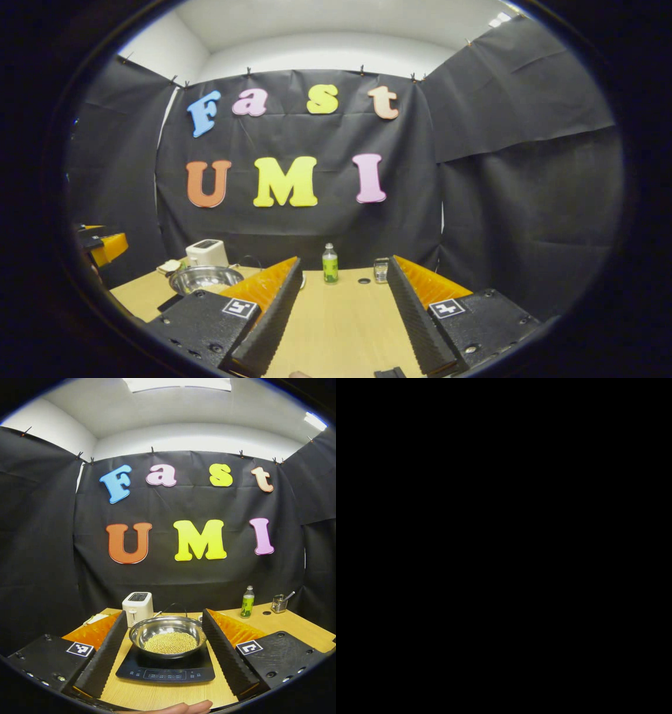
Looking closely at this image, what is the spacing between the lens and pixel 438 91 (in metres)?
0.910

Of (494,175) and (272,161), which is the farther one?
(272,161)

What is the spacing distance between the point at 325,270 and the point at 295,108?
1.010 meters

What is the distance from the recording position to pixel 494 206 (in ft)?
1.960

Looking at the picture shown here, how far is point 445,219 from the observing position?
949 mm

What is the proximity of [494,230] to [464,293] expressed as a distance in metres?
0.816

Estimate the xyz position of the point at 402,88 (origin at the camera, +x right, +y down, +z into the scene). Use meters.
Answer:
(0.453, -0.792, 1.076)

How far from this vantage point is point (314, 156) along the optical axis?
1.023 meters

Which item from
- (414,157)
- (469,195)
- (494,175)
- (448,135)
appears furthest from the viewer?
(414,157)

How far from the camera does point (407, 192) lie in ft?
3.367

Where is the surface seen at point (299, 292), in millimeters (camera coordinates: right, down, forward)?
(-145, 457, 625)

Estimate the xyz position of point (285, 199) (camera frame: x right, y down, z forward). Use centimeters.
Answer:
(-27.4, 6.3, 99.2)

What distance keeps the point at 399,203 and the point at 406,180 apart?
6.14 inches

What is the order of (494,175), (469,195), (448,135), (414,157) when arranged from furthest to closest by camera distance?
(414,157), (448,135), (469,195), (494,175)

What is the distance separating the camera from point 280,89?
1.040 meters

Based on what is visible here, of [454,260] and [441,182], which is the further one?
[441,182]

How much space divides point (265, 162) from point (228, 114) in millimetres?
450

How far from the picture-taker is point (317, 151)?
3.366 ft

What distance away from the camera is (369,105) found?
1058mm

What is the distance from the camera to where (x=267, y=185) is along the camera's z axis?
98.7cm

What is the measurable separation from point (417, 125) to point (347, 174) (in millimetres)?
584

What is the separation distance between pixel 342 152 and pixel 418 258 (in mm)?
858

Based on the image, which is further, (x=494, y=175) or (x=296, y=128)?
(x=296, y=128)
